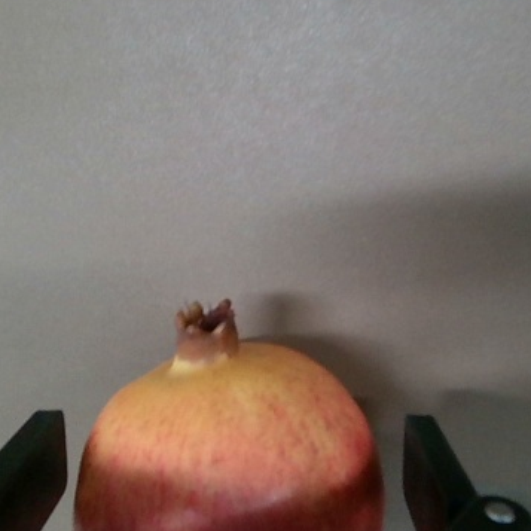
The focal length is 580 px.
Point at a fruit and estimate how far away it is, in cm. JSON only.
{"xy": [232, 460], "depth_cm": 12.0}
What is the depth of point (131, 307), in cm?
19.1
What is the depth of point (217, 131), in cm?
17.5
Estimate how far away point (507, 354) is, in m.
0.161
